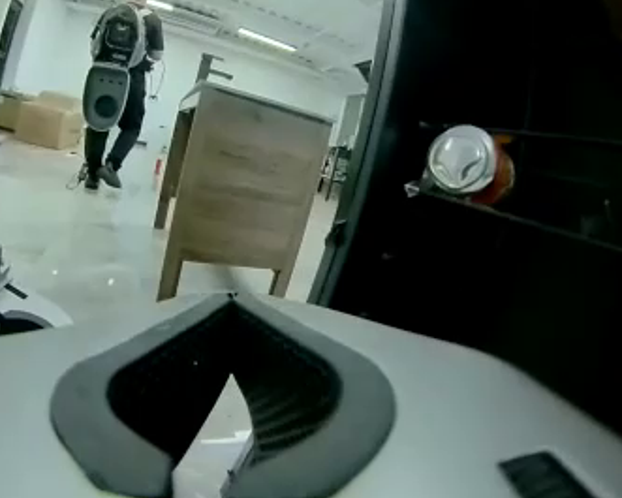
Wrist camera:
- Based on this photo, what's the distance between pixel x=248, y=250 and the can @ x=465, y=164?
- Straight line: 0.81 metres.
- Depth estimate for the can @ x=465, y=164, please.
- Around 0.23 metres.
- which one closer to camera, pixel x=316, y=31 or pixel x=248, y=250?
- Pixel x=248, y=250 is nearer the lens.
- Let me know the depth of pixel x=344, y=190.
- It's about 0.29 metres away.
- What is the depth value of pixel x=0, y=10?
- Pixel x=0, y=10 sits about 1.28 metres away.
